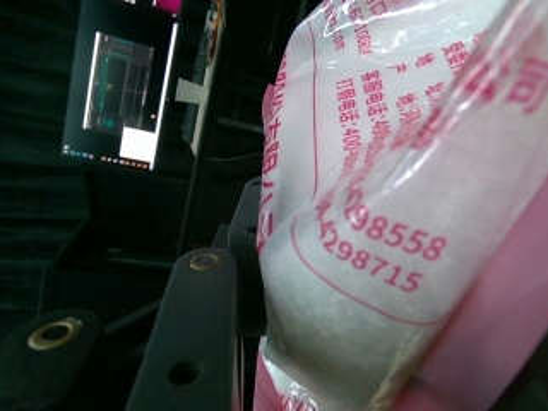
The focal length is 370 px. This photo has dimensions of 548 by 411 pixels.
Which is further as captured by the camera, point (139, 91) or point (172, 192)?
point (172, 192)

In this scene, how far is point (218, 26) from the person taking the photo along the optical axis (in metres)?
1.182

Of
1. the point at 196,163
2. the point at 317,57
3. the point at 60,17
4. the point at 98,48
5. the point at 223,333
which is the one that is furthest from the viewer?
the point at 60,17

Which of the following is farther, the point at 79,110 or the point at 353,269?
the point at 79,110

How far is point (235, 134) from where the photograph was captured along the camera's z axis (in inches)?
68.13

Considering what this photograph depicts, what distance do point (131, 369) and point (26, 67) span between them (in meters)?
2.087

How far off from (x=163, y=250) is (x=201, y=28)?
103.6 cm

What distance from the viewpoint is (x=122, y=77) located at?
153.5 cm

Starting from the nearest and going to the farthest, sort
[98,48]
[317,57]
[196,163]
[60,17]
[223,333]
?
[223,333], [317,57], [196,163], [98,48], [60,17]

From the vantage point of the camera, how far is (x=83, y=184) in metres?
1.877

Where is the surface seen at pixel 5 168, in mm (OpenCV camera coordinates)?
(-1250, -174, 1834)

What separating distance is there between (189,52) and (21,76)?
793 millimetres

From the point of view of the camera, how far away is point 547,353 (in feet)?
0.179

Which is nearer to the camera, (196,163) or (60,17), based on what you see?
(196,163)

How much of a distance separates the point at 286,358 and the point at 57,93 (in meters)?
2.041

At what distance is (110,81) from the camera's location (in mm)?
1531

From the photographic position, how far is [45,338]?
0.065 meters

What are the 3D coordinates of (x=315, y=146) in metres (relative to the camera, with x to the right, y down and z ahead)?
(0.010, -0.014, 0.089)

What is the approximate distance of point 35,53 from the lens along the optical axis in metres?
1.729

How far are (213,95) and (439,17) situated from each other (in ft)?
3.659

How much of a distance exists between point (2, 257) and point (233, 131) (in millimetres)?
1321

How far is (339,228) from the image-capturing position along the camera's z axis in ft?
0.210

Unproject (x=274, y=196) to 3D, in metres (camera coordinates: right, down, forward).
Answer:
(0.000, -0.002, 0.090)
